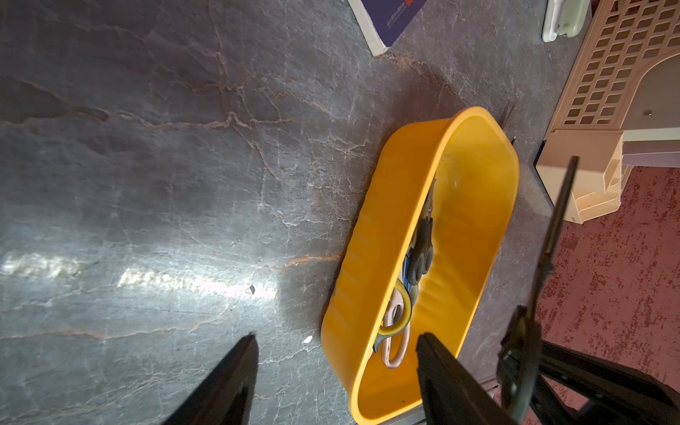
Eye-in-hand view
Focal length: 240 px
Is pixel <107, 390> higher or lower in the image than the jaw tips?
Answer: In the image, pixel <107, 390> appears lower than the jaw tips.
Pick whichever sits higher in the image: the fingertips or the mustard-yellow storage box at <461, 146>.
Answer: In the image, the mustard-yellow storage box at <461, 146> appears higher than the fingertips.
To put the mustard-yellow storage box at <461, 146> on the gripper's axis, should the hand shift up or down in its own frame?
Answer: Move up.
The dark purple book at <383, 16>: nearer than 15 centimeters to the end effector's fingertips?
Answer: no
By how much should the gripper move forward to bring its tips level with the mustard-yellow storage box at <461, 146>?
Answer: 18.0 centimeters from the fingertips.
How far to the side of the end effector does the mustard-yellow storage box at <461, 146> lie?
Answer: My estimate is 12.6 centimeters to the right.
